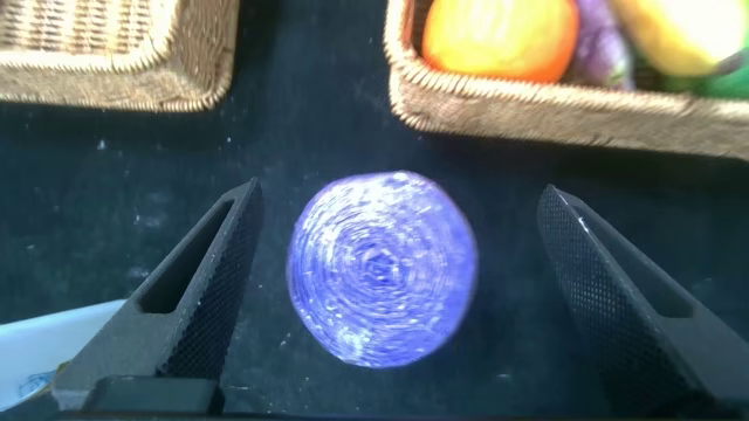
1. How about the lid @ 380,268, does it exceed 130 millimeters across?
No
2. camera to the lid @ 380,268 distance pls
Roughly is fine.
120 millimeters
